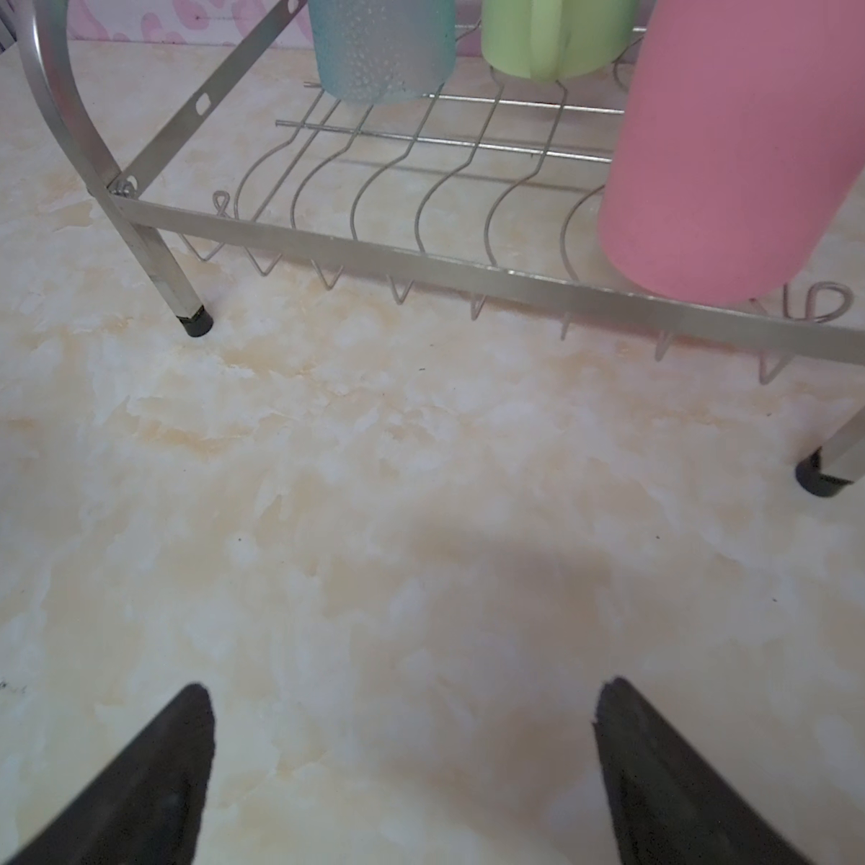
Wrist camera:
1. Which answer, left or right, is the true side of the gripper where the opaque pink tumbler at [770, 88] sits in the camera view?
right
2. Does the opaque pink tumbler at [770, 88] sit sideways between the pale blue tumbler at [386, 43] and the image's left edge?
no
3. Would `dist(the opaque pink tumbler at [770, 88]) > dist(the pale blue tumbler at [386, 43])` evaluate to true, with dist measured from the camera?
no
